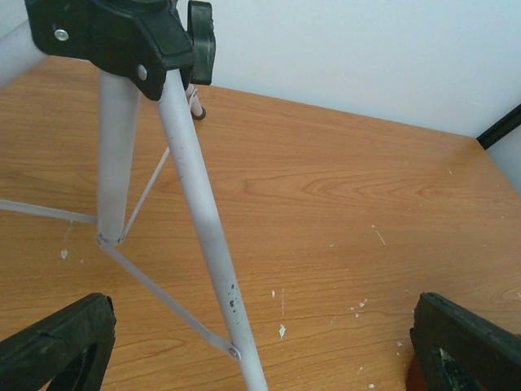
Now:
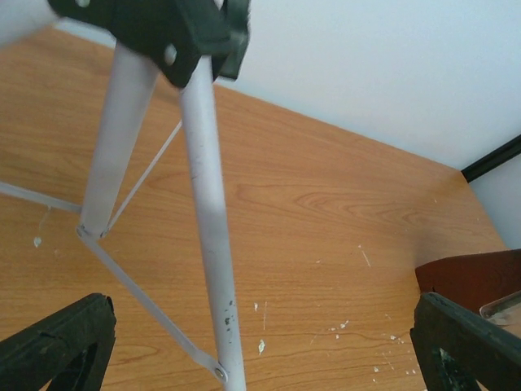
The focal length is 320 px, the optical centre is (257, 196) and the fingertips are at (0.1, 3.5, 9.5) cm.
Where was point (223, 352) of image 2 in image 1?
[233, 332]
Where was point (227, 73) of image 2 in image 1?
[198, 80]
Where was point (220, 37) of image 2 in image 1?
[182, 50]
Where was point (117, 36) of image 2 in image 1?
[96, 64]
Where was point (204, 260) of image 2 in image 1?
[204, 256]
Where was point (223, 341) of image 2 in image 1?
[231, 323]
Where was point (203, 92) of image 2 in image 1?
[177, 101]
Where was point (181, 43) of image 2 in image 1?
[148, 62]
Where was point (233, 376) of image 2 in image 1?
[245, 354]
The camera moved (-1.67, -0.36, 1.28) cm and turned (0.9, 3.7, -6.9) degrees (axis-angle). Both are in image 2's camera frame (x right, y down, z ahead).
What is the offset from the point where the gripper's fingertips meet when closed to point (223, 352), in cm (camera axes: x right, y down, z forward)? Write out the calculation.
Match in image 1: (233, 332)
Lens distortion: small
Corrected for the turn = (233, 332) rotated by (-0.9, -3.7, 6.9) degrees = (195, 334)
Shift in x = 195 - 223 = -28 px
Pixels from centre = 195 - 257 = -62 px
Depth = (focal length * move right - pixels from centre * move ahead) / shift = (320 * (-1.67) - (-62) * 1.28) / (-28) = (-534.4 - (-79.36)) / (-28) = -455.04 / (-28) = 16.3 cm
Right of the camera = (x - centre x) * depth / focal length = (223 - 257) * 16.3 / 320 = -1.7 cm
Down from the camera = (y - centre y) * depth / focal length = (352 - 196) * 16.3 / 320 = 7.9 cm
From the fingertips = (right, down, depth) - fingertips = (-1.7, 7.9, 16.3) - (0.1, 3.5, 9.5) = (-1.8, 4.4, 6.8) cm
Would the fingertips close on that exact spot? no
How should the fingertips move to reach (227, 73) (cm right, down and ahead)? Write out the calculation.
Match in image 1: (198, 80)
Lens distortion: small
Corrected for the turn = (198, 80) rotated by (-0.9, -3.7, 6.9) degrees = (191, 77)
Shift in x = 191 - 227 = -36 px
Pixels from centre = 191 - 257 = -66 px
Depth = (focal length * move right - pixels from centre * move ahead) / shift = (320 * (-1.67) - (-66) * 1.28) / (-36) = (-534.4 - (-84.48)) / (-36) = -449.92 / (-36) = 12.5 cm
Right of the camera = (x - centre x) * depth / focal length = (227 - 257) * 12.5 / 320 = -1.2 cm
Down from the camera = (y - centre y) * depth / focal length = (73 - 196) * 12.5 / 320 = -4.8 cm
From the fingertips = (right, down, depth) - fingertips = (-1.2, -4.8, 12.5) - (0.1, 3.5, 9.5) = (-1.3, -8.3, 3.0) cm
Would the fingertips close on that exact spot? no
